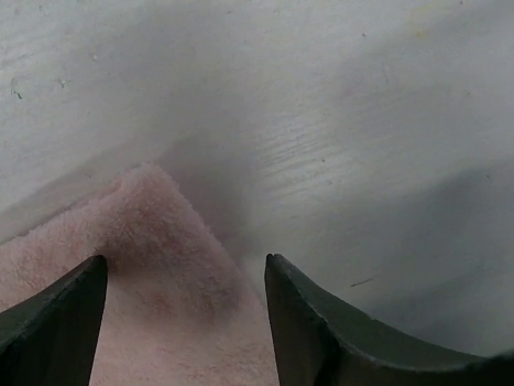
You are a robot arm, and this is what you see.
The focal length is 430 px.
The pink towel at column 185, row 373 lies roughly 7.0 cm from the fingertips.
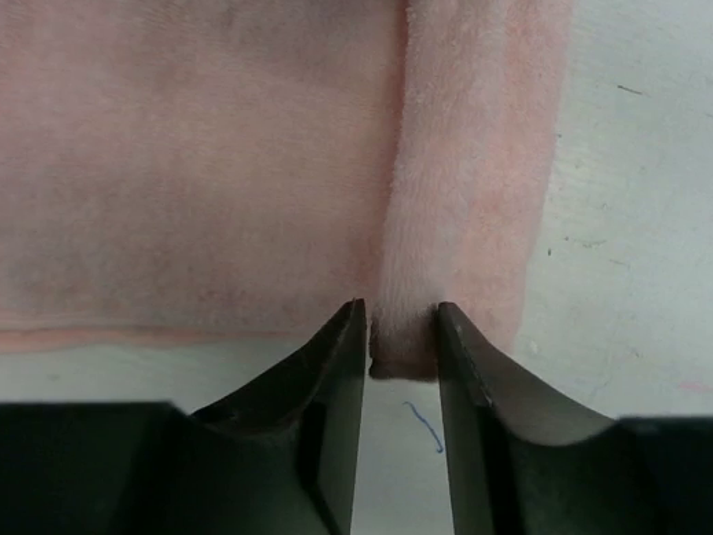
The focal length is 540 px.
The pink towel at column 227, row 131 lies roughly 8.9 cm from the fingertips.
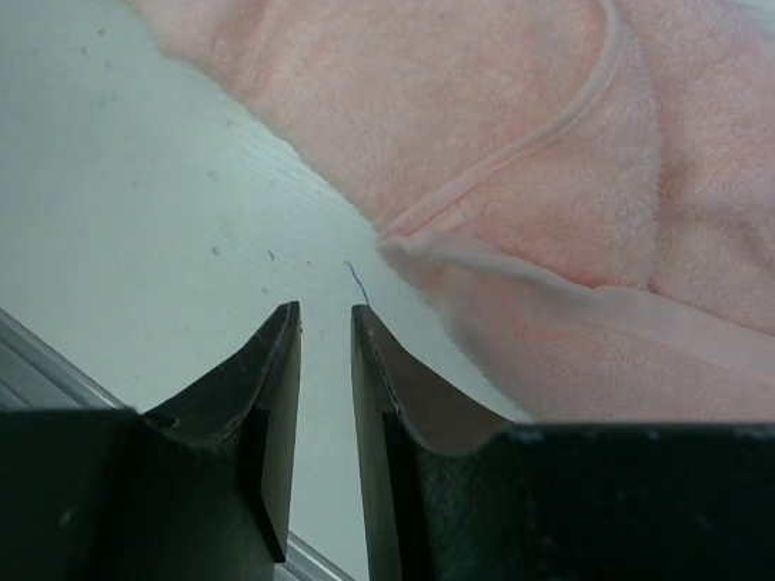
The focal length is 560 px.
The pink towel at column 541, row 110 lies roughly 10.6 cm from the fingertips.
